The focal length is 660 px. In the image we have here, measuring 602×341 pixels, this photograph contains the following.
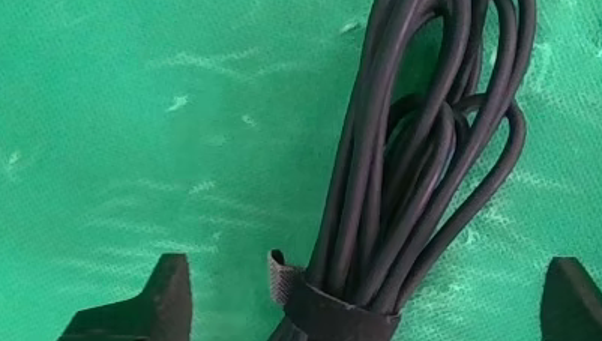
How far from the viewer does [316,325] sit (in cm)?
14.8

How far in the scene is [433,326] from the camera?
0.174 m

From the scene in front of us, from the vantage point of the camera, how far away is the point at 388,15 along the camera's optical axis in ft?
0.477

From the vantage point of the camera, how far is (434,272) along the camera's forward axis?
0.172 metres

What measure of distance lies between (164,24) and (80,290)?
0.074 m

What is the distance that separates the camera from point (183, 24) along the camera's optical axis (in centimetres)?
17.0

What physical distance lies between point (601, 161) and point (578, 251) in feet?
0.080

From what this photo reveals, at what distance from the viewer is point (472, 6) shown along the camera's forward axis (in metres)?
0.149

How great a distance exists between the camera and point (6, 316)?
180 mm

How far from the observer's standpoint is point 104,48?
0.171m

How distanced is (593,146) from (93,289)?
138 millimetres

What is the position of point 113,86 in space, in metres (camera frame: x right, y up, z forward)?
(-0.048, 0.021, 0.172)

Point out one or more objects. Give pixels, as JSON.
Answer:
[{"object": "data cable", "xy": [400, 226]}]

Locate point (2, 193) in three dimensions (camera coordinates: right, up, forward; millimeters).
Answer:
(-79, -6, 177)
